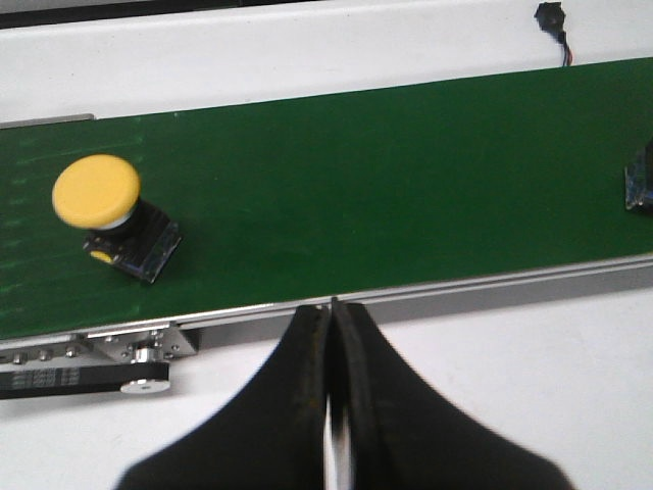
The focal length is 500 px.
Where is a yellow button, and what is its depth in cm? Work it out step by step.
Pixel: (96, 191)
Edge pixels: (95, 155), (95, 228)
Apparent size = 228 - 155 = 73 px
Physical size ~ 3.5 cm
Distance from the camera = focal length * physical size / apparent size = 500 * 3.5 / 73 = 24.0 cm
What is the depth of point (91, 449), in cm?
31.0
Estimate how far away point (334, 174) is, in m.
0.320
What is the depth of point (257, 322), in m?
0.348
